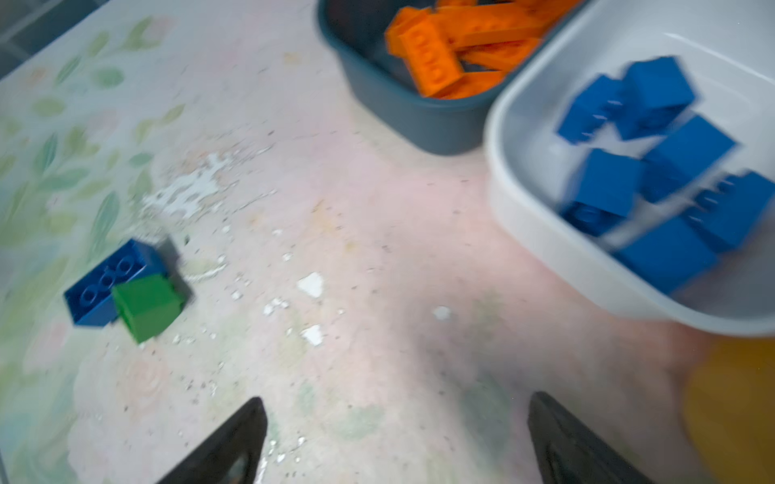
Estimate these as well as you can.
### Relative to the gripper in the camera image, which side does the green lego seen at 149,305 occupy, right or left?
left

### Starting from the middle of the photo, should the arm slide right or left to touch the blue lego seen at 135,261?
left

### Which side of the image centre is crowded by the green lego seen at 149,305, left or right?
left

